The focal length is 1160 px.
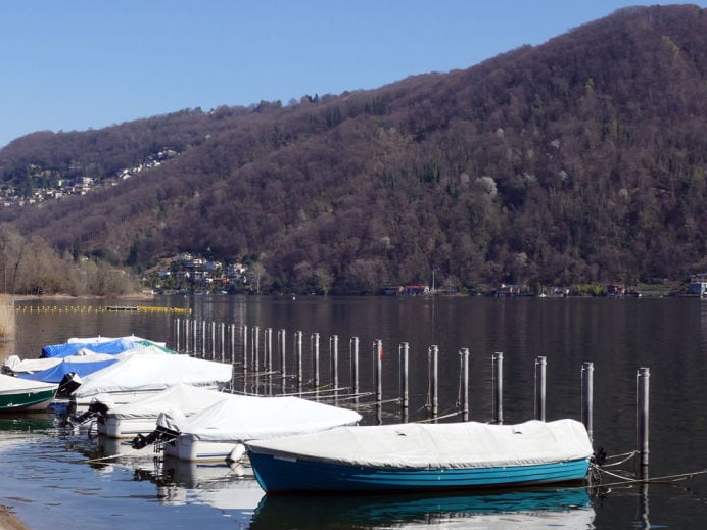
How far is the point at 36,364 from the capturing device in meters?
58.4

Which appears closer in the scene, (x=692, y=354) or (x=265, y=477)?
(x=265, y=477)

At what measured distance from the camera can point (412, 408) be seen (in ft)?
173

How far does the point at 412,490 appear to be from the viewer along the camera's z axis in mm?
30048

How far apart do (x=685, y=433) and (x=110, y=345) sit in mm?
35432

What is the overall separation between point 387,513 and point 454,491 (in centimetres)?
281

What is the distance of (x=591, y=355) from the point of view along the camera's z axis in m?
78.1

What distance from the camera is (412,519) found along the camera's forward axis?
27.7 m

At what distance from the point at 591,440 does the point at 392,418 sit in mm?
12709

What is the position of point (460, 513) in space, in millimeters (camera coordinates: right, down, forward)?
(2612, 6112, 28694)

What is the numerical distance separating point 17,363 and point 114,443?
21.3 meters

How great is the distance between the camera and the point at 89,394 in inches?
1901

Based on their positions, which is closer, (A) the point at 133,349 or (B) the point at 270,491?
(B) the point at 270,491

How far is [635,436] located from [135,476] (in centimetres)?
1843

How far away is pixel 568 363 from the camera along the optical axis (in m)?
72.7

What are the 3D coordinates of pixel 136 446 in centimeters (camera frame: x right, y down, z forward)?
(-673, 565, 3544)

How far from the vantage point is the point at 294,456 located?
2940cm

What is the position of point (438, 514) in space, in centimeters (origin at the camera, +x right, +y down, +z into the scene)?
(207, 609, 2844)

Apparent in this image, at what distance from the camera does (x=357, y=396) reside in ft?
180

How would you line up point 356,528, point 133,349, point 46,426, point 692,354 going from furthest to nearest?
1. point 692,354
2. point 133,349
3. point 46,426
4. point 356,528

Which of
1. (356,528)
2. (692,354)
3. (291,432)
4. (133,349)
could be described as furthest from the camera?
(692,354)

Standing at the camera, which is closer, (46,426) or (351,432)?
(351,432)

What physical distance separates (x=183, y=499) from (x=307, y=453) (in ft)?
11.7
